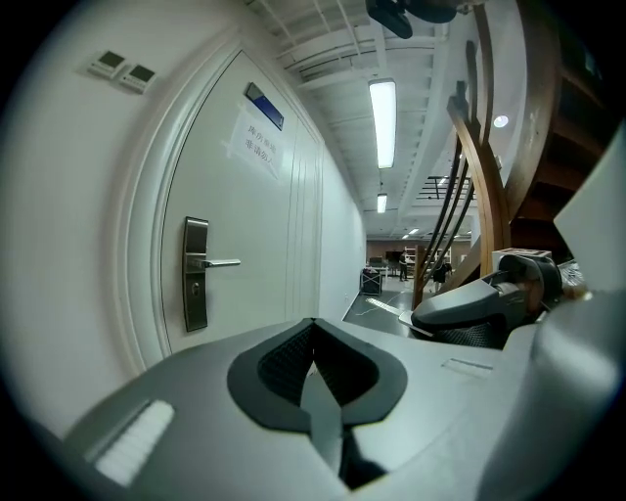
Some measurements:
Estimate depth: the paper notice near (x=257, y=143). 529 millimetres
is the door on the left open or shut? it's shut
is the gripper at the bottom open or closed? looks mostly closed
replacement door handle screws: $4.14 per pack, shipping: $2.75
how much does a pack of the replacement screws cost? a pack of the screws costs $4.14.
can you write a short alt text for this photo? a fisheye view of a white door with a metal handle, beside a long indoor space with wooden stairs.
